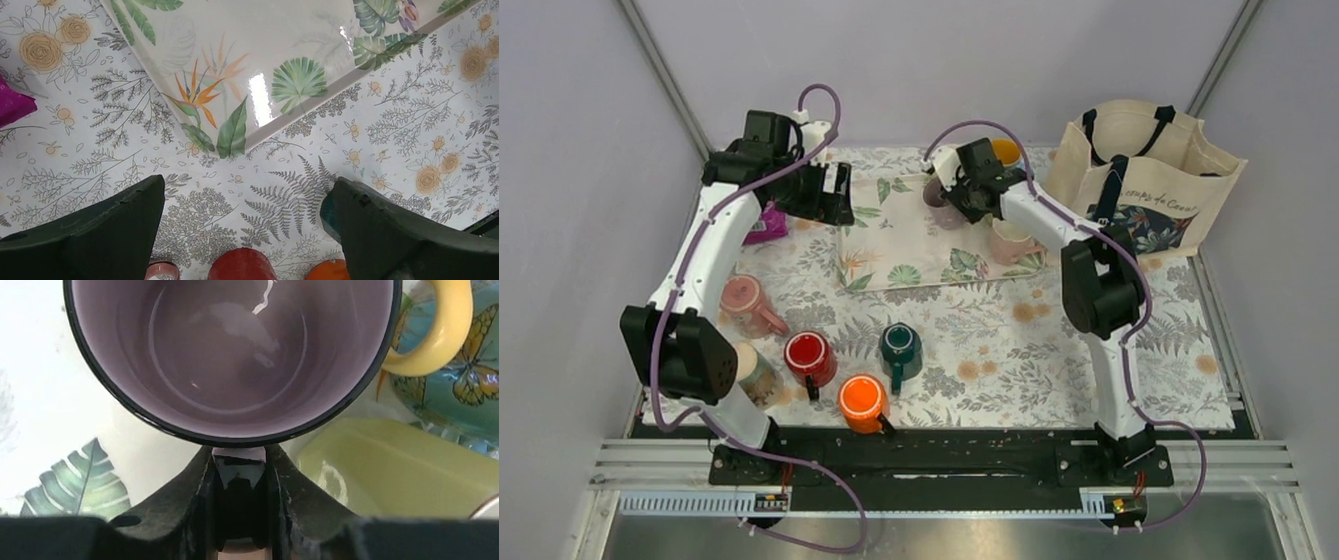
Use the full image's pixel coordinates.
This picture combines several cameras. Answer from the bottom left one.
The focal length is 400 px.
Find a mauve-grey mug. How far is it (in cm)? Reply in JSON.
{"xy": [231, 301], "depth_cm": 16.5}
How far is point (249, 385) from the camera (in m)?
0.163
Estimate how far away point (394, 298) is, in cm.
10.7
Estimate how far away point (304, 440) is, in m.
0.225
